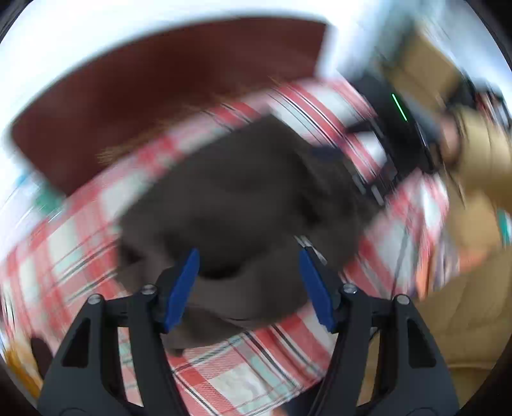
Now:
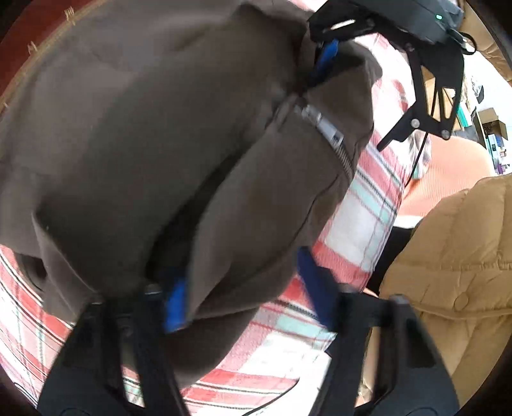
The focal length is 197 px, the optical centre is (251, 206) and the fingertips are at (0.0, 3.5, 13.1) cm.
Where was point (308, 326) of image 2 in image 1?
[271, 374]
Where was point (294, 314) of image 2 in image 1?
[265, 360]
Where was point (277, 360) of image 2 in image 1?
[238, 389]
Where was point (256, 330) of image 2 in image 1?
[235, 356]
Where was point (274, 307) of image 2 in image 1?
[252, 345]
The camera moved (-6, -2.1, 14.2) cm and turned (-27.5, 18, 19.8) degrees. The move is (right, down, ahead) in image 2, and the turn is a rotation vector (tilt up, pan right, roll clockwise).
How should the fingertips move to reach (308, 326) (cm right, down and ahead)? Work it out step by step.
Match in image 1: (271, 374)
Lens distortion: too large to triangulate
Estimated depth ~ 20.2 cm
Right of the camera ~ 7.0 cm
Down from the camera ~ 14.6 cm
From the fingertips = (right, down, depth) - fingertips = (7.0, 14.6, 20.2) - (0.0, 3.5, 13.1) = (7.0, 11.1, 7.1) cm
Would the fingertips close on that exact spot? no
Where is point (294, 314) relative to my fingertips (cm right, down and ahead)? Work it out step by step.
Match in image 1: (265, 360)
Lens distortion: too large to triangulate
Estimated depth ~ 19.3 cm
Right of the camera ~ 4.8 cm
Down from the camera ~ 12.1 cm
From the fingertips = (right, down, depth) - fingertips = (4.8, 12.1, 19.3) - (0.0, 3.5, 13.1) = (4.8, 8.6, 6.2) cm
Would the fingertips close on that exact spot? no
